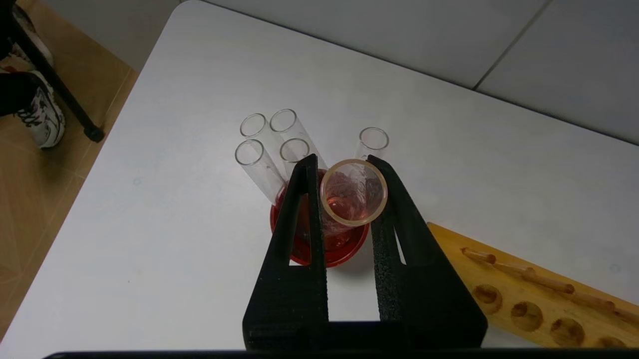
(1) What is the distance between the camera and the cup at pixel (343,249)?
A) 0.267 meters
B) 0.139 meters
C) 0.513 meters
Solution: A
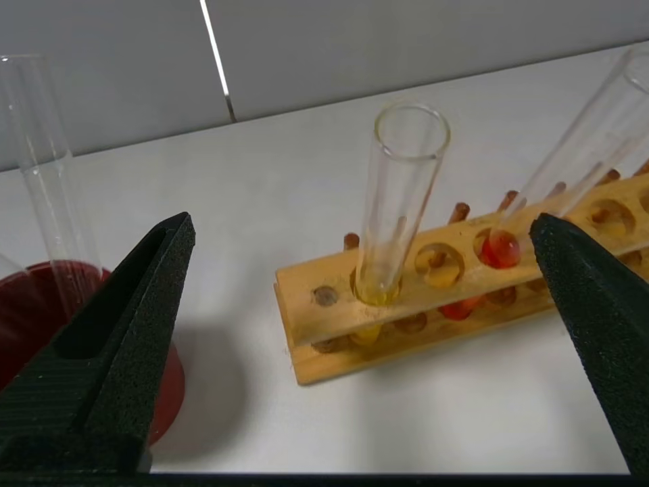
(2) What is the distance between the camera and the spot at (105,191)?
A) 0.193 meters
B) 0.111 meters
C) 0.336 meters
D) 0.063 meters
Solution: C
